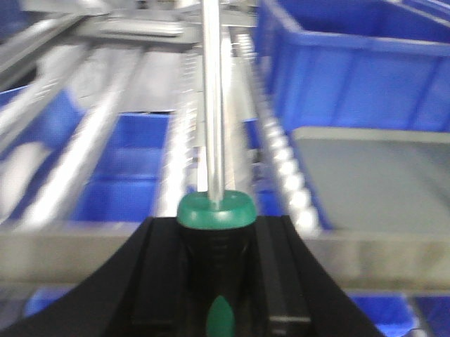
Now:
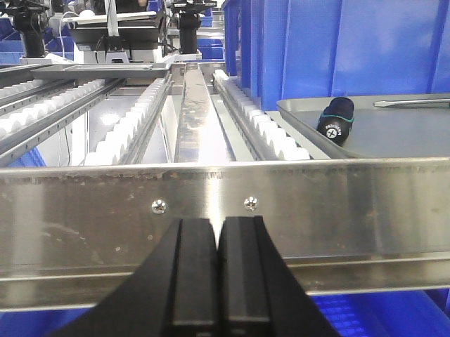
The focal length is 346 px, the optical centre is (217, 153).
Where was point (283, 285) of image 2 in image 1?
on the gripper
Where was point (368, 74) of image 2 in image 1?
[368, 109]
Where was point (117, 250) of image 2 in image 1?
hidden
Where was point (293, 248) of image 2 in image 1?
hidden
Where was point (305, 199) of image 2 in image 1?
hidden
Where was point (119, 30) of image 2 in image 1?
out of view
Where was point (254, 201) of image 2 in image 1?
hidden
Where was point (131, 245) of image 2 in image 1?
hidden
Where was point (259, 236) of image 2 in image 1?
on the gripper
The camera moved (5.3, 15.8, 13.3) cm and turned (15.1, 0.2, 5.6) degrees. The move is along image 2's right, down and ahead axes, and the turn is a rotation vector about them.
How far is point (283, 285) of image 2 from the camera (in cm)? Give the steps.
Same point in image 1: it moves with the camera, so can't triangulate
Depth ≈ 7.7 cm
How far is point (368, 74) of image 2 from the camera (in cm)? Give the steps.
Same point in image 1: (368, 109)
Lens distortion: small
Without the rotation = (368, 109) rotated by (-15.1, -0.2, -5.6) degrees = (365, 186)
Parallax in y = 186 - 74 = 112 px
Pixels from centre = 186 - 153 = 33 px
Depth = (focal length · move down - pixels from centre · move ahead) / parallax = (346 · 15.8 - 33 · 13.3) / 112 = (5466.8 - 438.9) / 112 = 5027.9 / 112 = 44.9 cm
